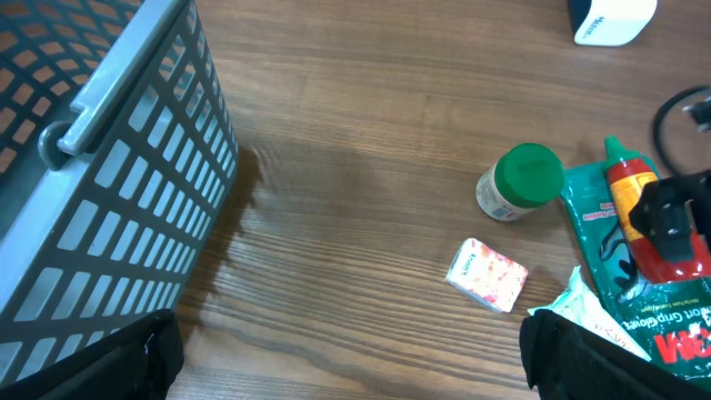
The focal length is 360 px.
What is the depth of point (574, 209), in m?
0.44
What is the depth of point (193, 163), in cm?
29.3
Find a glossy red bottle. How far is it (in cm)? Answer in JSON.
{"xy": [630, 173], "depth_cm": 39.9}
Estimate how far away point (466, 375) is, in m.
0.39
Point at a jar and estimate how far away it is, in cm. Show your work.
Pixel: (519, 183)
Endpoints: (481, 208), (557, 157)
Size in the image = √((557 − 481)² + (208 − 157)²) = 92 px
Physical size ≈ 9.9 cm
Distance from the camera = focal length × physical size ÷ size in the image = 360 × 9.9 ÷ 92 = 38.7 cm
